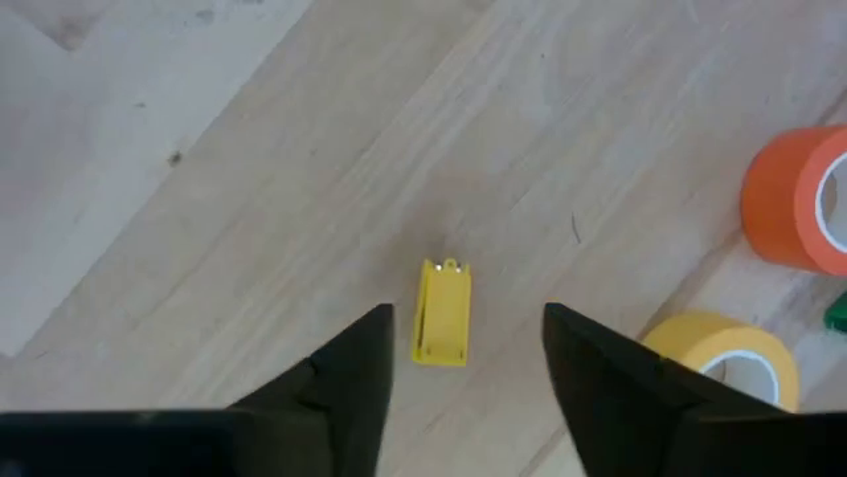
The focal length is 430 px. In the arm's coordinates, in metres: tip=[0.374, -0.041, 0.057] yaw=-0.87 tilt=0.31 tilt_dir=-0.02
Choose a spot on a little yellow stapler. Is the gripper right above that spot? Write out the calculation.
Little yellow stapler: at (444, 313)
Spot straight below the gripper: (430, 282)
Gap right in the picture ≈ 0.004 m
Gap up in the picture ≈ -0.011 m
Picture right, in the arm's axes = (cos(yaw), sin(yaw)) = (cos(-0.87), sin(-0.87)) = (0.645, -0.764)
Picture up, in the arm's axes = (-sin(yaw), cos(yaw)) = (0.764, 0.645)
Move = gap right × picture right + gap up × picture up = 0.004 × (0.645, -0.764) + (-0.011) × (0.764, 0.645) = (-0.006, -0.010) m
New position = tip + move = (0.374, -0.041) + (-0.006, -0.010) = (0.368, -0.051) m
Distance to move = √((-0.006)² + (-0.010)²) = 0.012 m
Lined up (within 0.02 m)? 0.012 < 0.02, so yes
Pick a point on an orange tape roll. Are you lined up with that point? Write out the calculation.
Orange tape roll: at (794, 199)
Spot straight below the gripper: (430, 282)
Gap right in the picture ≈ 0.139 m
Gap up in the picture ≈ 0.029 m
Picture right, in the arm's axes = (cos(yaw), sin(yaw)) = (cos(-0.87), sin(-0.87)) = (0.645, -0.764)
Picture up, in the arm's axes = (-sin(yaw), cos(yaw)) = (0.764, 0.645)
Move = gap right × picture right + gap up × picture up = 0.139 × (0.645, -0.764) + 0.029 × (0.764, 0.645) = (0.112, -0.087) m
New position = tip + move = (0.374, -0.041) + (0.112, -0.087) = (0.486, -0.128) m
Distance to move = √(0.112² + (-0.087)²) = 0.142 m
Lined up (within 0.02 m)? 0.142 ≥ 0.02, so no
